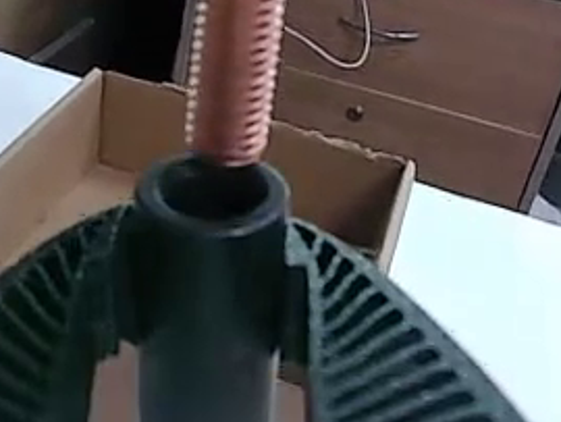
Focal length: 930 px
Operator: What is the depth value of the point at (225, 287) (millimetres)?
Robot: Estimated at 122 mm.
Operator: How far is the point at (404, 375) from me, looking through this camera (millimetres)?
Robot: Approximately 101 mm.
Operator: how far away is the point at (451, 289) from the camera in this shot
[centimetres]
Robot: 43.4 cm.
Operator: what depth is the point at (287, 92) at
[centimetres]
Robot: Its depth is about 125.1 cm.
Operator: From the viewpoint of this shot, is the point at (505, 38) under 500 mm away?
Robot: No.
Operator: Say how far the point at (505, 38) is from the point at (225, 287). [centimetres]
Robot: Estimated: 106.9 cm.
